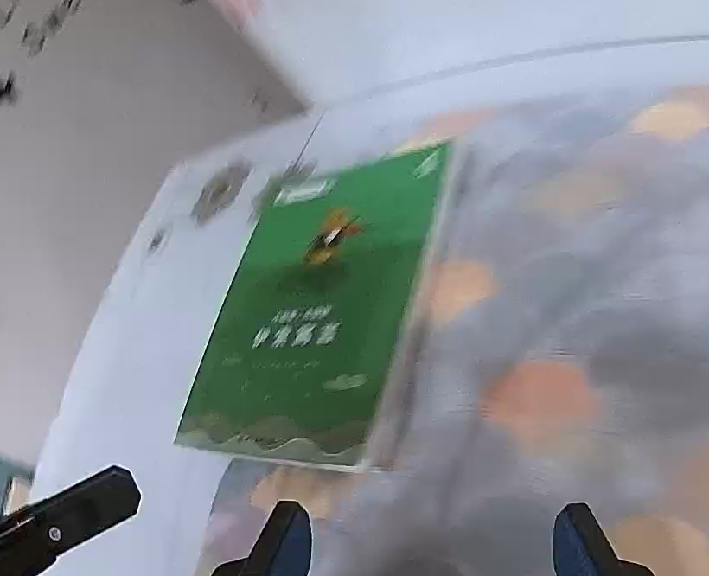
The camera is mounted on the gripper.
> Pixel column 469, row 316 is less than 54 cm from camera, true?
Yes
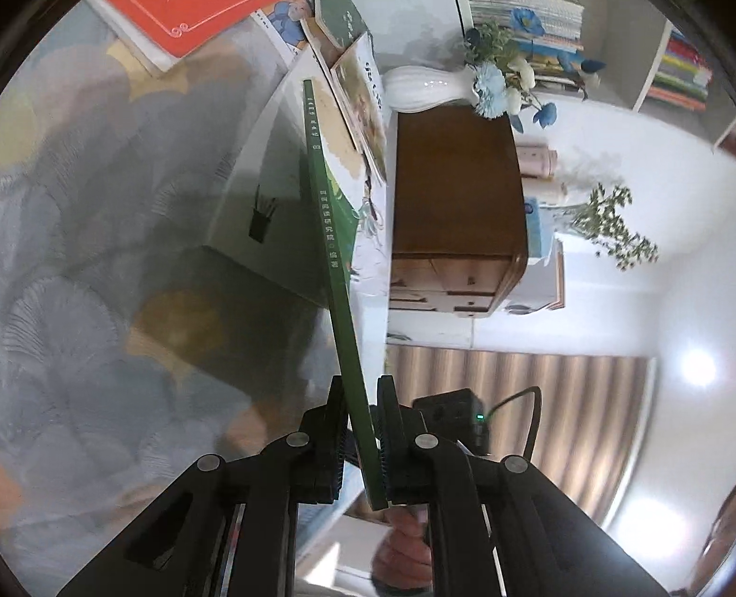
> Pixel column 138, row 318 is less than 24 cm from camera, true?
Yes
